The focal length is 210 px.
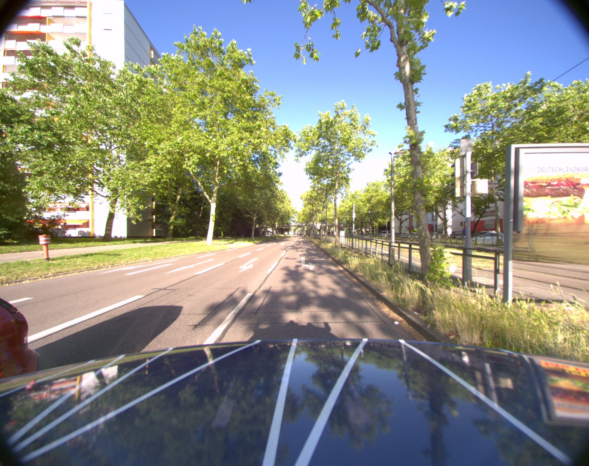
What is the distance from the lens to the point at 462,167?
5670mm

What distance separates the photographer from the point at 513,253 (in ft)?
10.5

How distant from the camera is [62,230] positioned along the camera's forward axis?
18462 mm

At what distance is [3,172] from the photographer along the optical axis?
44.4 feet

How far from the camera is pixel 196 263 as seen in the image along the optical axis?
1261 centimetres

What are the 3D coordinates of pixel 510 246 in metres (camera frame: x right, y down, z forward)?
(3.38, 0.17, 3.25)

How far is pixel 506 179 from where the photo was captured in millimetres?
3307

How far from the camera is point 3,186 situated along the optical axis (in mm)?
13415

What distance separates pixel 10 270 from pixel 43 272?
106cm

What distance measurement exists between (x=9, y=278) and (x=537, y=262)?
48.7 feet

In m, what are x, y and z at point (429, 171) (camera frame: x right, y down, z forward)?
(2.73, -1.30, 4.22)

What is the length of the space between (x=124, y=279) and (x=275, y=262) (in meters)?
6.98

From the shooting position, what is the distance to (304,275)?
8.23 m

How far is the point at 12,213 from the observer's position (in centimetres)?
1391

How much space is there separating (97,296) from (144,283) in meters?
1.50

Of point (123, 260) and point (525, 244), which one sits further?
point (123, 260)

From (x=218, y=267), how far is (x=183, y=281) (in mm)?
2961

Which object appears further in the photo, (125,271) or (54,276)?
(125,271)

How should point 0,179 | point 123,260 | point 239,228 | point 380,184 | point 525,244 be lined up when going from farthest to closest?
point 239,228 → point 380,184 → point 0,179 → point 123,260 → point 525,244

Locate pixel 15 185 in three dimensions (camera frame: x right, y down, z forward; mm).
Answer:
(-19088, -3379, 14108)

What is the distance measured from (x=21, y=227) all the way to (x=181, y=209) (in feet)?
56.3

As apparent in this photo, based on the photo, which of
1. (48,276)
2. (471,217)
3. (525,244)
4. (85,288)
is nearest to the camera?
(525,244)

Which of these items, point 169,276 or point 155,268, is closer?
point 169,276
